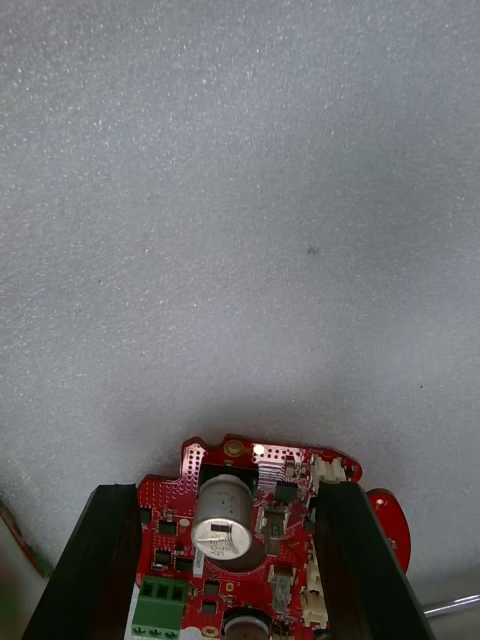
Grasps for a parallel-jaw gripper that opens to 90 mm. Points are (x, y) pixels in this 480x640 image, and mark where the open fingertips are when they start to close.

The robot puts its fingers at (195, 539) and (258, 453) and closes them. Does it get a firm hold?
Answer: Yes

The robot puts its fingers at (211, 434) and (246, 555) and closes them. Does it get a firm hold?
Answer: Yes

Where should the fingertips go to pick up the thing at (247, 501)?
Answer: [[159, 492], [292, 506]]

